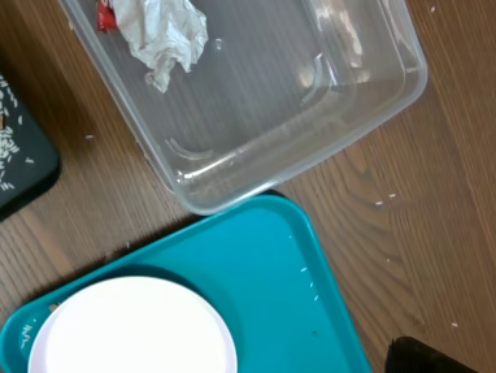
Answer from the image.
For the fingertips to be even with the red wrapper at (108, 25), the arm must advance 277 mm.
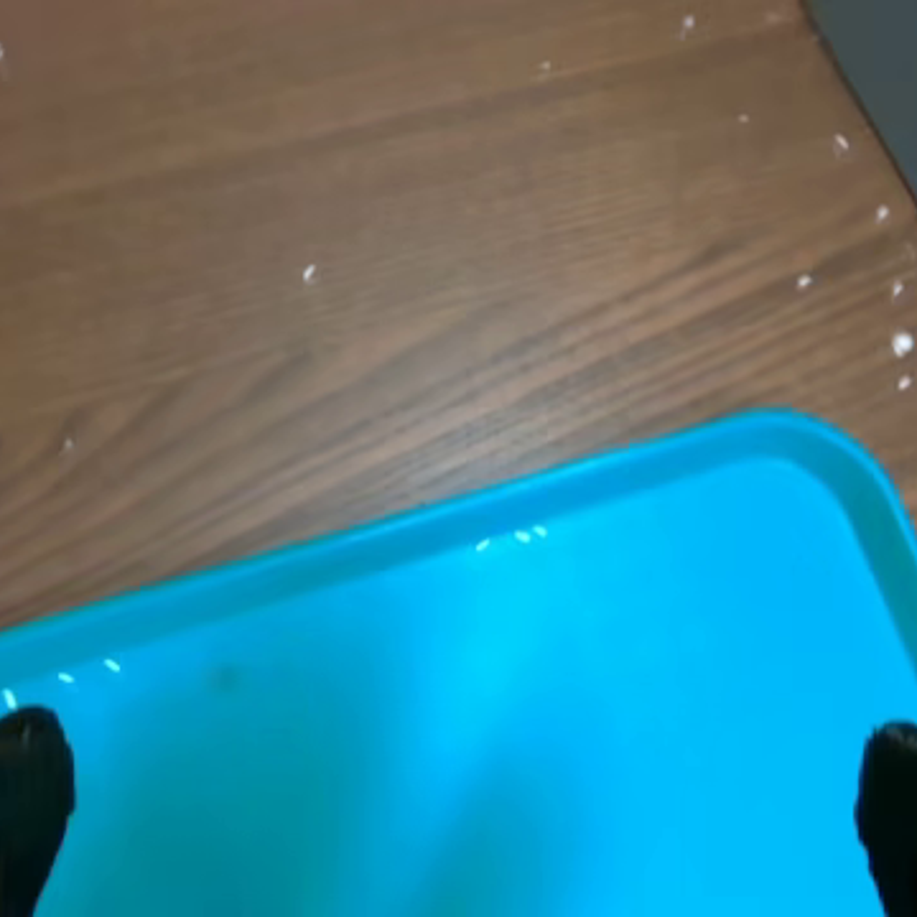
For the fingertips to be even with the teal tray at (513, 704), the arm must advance 150 mm.
